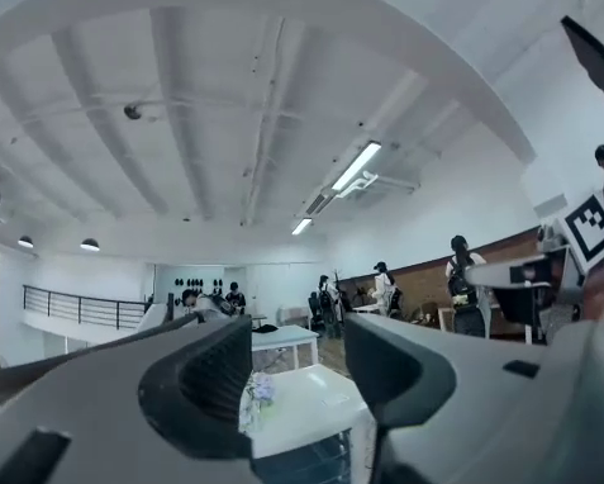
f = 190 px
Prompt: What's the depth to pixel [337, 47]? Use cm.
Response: 149.3

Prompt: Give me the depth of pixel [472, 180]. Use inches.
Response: 90.8

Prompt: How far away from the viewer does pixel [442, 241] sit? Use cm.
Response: 293.0

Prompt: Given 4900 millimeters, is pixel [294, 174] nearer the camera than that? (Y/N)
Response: Y.

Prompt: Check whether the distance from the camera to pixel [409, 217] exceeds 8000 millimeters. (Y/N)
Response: N.

